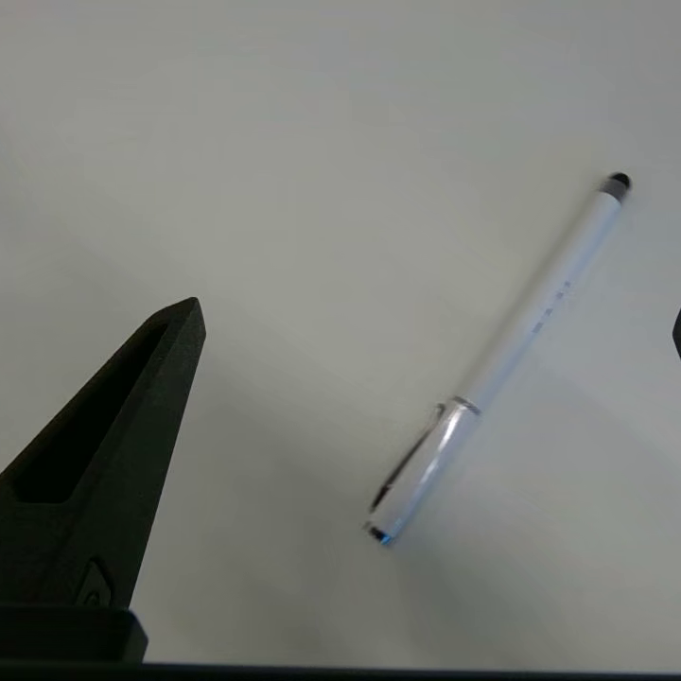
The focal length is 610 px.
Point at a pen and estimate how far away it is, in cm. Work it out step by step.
Location: (501, 364)
Opposite edges: (372, 535), (627, 177)
Span in pixels = sqrt((627 - 372)^2 + (535 - 177)^2) = 440 px
Actual span: about 15.7 cm
Distance = focal length * actual span / span in pixels = 610 * 15.7 / 440 = 21.8 cm
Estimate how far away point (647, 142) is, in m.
0.23
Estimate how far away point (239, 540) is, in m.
0.19
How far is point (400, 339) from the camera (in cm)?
20.8
